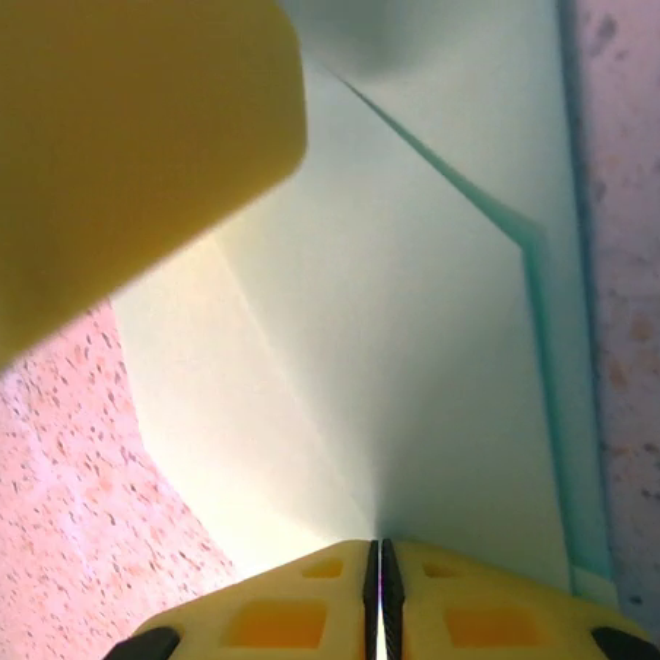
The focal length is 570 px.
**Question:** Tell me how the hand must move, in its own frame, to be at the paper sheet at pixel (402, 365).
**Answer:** right 0.1 inches, up 1.4 inches, forward 0.2 inches

